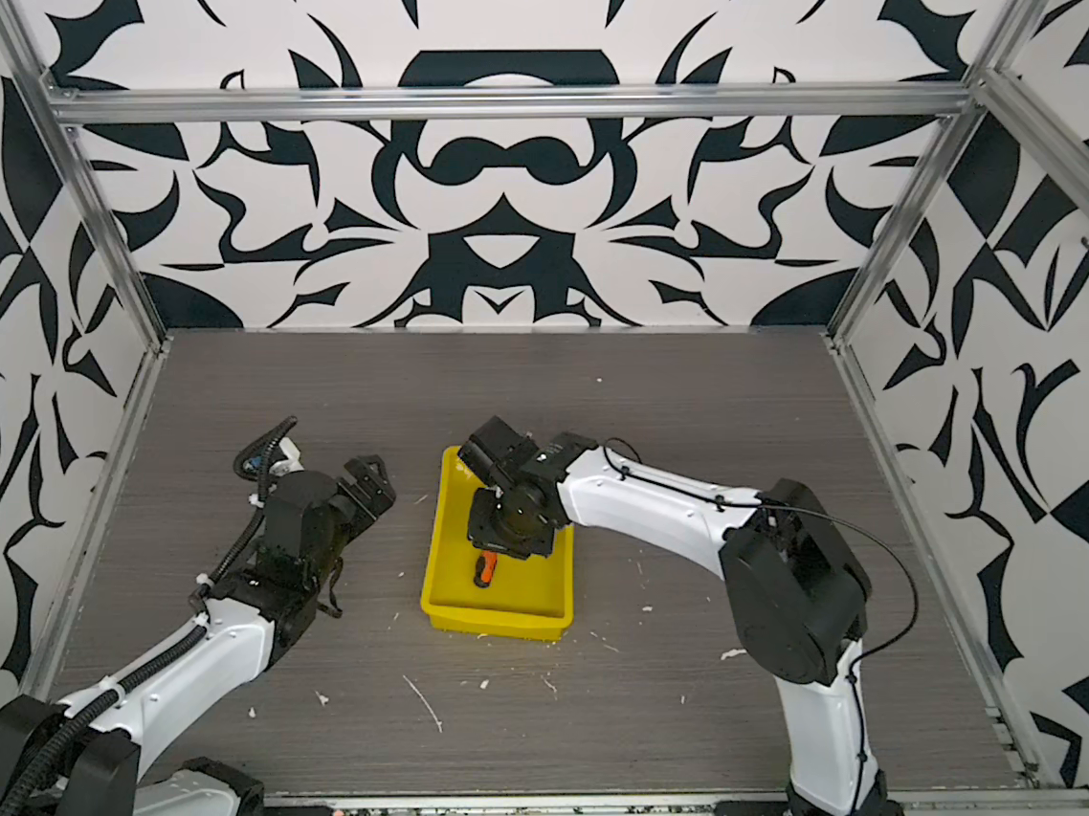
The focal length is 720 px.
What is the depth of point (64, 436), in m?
1.024
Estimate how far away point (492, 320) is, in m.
1.265
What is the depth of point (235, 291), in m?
1.215
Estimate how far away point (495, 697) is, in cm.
85.8
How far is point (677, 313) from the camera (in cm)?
126.4
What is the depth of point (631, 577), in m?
0.954
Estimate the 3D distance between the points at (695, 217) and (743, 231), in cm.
8.5
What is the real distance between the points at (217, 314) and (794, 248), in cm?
96.2
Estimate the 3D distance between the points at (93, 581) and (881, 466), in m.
1.133
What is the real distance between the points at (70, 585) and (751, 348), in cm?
112.2
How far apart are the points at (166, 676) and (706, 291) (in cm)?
101.7
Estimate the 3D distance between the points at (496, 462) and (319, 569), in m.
0.208
